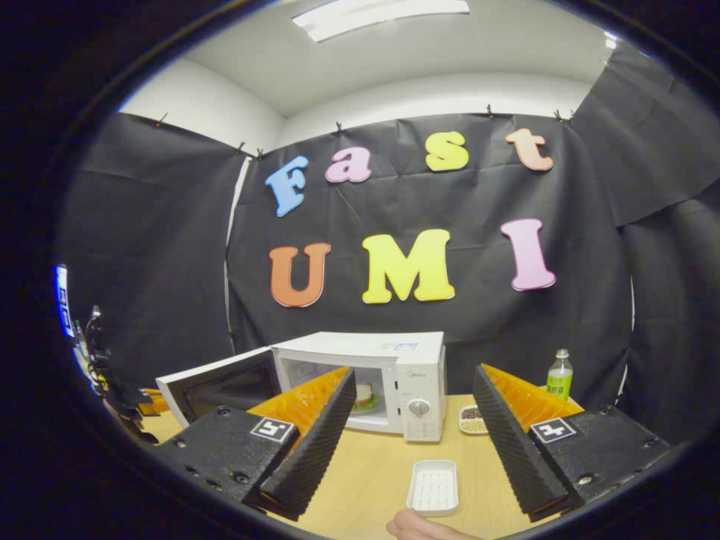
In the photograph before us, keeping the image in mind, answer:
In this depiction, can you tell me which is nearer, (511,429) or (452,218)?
(511,429)

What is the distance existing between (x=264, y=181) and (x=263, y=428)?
1415 millimetres

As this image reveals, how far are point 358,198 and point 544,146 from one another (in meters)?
0.938

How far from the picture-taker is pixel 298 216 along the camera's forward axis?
1.107 metres

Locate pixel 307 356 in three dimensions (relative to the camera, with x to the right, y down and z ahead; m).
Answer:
(-0.132, 0.230, 0.534)

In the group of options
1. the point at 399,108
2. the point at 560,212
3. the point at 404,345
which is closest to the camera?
the point at 404,345

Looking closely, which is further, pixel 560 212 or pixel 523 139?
pixel 523 139

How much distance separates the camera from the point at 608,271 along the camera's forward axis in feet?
1.832

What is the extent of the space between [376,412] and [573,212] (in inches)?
42.32

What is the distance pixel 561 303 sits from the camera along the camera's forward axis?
2.132 feet

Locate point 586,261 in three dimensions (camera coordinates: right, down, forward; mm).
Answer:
(853, -45, 617)

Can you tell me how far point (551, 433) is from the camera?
0.148 ft

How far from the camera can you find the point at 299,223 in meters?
1.100

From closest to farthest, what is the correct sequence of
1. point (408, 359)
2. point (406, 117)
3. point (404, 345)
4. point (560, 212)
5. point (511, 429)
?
point (511, 429) < point (408, 359) < point (404, 345) < point (560, 212) < point (406, 117)

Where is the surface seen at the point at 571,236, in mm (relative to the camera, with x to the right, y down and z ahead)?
(802, -158, 657)

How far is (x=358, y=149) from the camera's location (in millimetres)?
1061

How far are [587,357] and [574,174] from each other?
903 millimetres

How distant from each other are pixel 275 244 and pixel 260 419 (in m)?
1.128

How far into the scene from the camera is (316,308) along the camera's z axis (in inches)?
39.72

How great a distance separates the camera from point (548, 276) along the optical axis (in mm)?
684

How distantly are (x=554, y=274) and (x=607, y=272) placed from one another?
0.269 metres

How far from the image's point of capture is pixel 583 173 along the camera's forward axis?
2.065 feet
